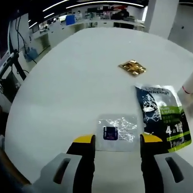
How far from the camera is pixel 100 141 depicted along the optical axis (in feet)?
0.391

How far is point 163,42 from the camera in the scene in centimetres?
44.8

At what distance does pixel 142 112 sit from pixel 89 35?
0.575 meters

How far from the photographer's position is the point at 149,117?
126 mm

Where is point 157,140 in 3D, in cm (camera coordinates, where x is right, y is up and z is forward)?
(6.3, -4.9, 6.6)

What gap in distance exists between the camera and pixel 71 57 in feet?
0.936

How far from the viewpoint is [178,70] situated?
21.0 centimetres

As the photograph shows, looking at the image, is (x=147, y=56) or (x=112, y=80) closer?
(x=112, y=80)

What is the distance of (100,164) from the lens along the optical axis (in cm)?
9.8

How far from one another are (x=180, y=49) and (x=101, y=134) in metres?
1.014

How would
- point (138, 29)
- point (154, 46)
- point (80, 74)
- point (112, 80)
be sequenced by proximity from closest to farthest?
point (112, 80) → point (80, 74) → point (154, 46) → point (138, 29)

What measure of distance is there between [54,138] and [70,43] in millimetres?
463

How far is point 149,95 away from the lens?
153 millimetres

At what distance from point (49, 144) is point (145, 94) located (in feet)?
0.716

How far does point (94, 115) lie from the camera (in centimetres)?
14.7

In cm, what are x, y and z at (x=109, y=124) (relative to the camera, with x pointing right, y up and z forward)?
(2.1, -4.6, 13.4)

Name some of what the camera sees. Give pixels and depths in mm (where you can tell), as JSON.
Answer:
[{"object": "small gold packet", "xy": [132, 67], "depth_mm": 215}, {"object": "round white table", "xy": [74, 80], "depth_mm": 205}, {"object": "flat clear sachet", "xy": [117, 131]}]

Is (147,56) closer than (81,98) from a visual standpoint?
No
